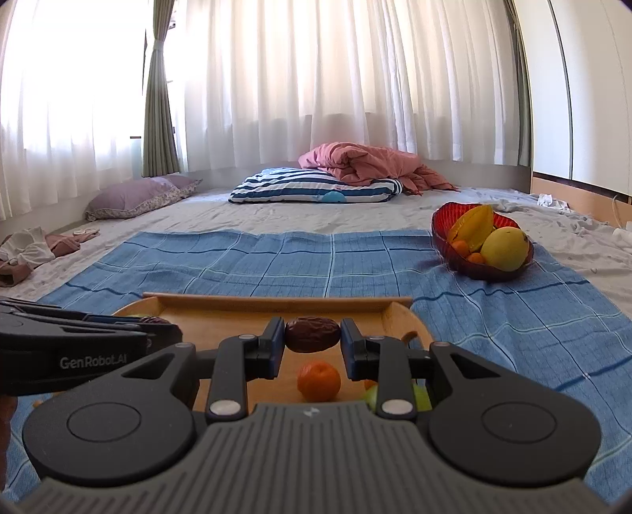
**Question:** The spot at pixel x=388, y=96 and the spot at pixel x=80, y=309: which is further from the camera?
**Answer:** the spot at pixel x=388, y=96

**Question:** How far into the scene is the spot at pixel x=545, y=223, counting from the camera, in cm?
**Answer:** about 73.5 cm

**Question:** does the spot at pixel x=533, y=100 exceed 210 cm in distance from the camera
Write 1 for yes and 0 for no.
**Answer:** 0

